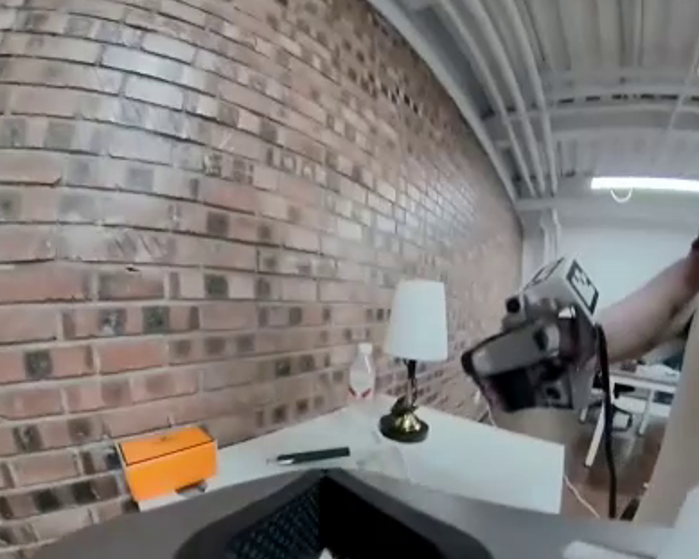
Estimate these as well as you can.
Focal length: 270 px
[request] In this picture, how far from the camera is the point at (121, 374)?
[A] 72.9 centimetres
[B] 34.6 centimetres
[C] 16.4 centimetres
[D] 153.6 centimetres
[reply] B
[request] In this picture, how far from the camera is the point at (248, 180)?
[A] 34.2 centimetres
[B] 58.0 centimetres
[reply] B
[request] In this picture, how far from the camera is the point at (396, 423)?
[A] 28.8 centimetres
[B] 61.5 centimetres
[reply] B
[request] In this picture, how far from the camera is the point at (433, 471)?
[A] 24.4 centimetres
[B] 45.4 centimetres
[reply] B
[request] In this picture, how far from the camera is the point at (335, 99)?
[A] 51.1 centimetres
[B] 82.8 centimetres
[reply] B
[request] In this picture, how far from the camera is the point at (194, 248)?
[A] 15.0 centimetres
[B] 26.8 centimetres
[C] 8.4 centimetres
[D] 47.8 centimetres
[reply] D
